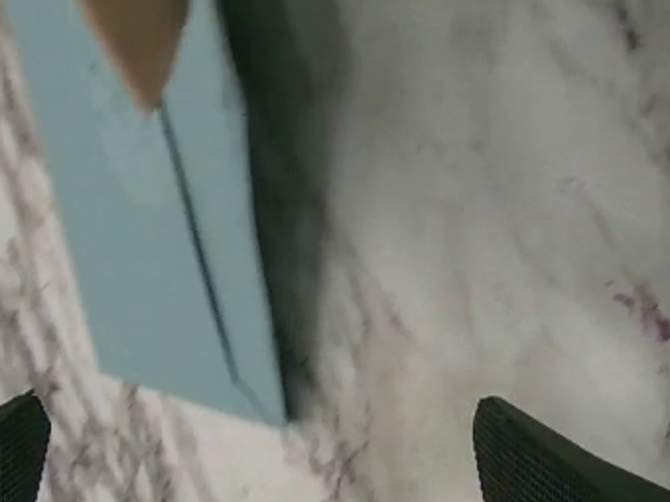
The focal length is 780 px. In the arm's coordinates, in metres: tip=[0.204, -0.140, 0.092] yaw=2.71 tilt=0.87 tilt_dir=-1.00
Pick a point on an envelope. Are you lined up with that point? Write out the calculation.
Envelope: at (154, 195)
Spot straight below the gripper: (470, 305)
Gap right in the image ≈ -0.124 m
Gap up in the image ≈ 0.004 m
Image right, in the arm's axes = (cos(yaw), sin(yaw)) = (cos(2.71), sin(2.71)) = (-0.908, 0.418)
Image up, in the arm's axes = (-sin(yaw), cos(yaw)) = (-0.418, -0.908)
Move = gap right × image right + gap up × image up = -0.124 × (-0.908, 0.418) + 0.004 × (-0.418, -0.908) = (0.111, -0.055) m
Goal = tip + move = (0.204, -0.140) + (0.111, -0.055) = (0.315, -0.195) m
Length of the move = √(0.111² + (-0.055)²) = 0.124 m
Lined up (within 0.02 m)? 0.124 ≥ 0.02, so no
